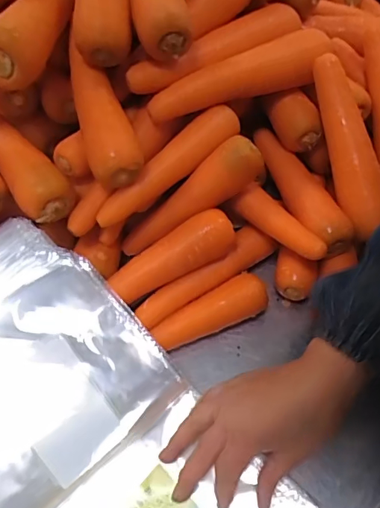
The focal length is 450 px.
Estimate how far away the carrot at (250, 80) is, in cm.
45.5
